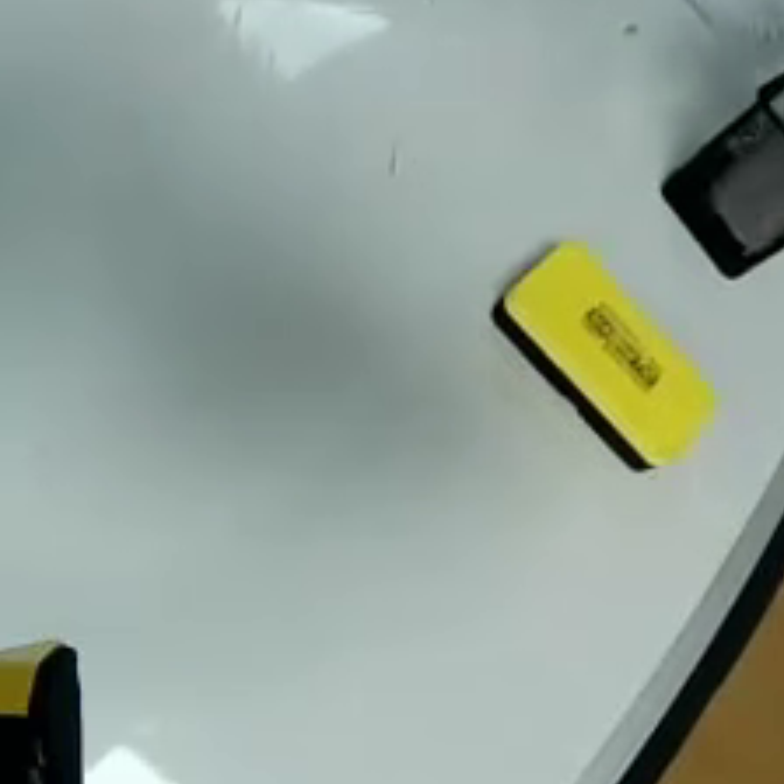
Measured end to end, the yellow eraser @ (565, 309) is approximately 10.9 centimetres.
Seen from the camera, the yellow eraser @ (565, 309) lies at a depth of 33.1 centimetres.
